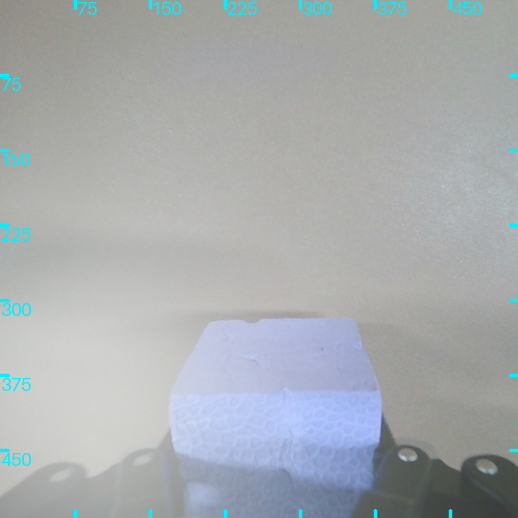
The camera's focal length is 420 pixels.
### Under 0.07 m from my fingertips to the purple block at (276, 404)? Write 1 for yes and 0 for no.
1

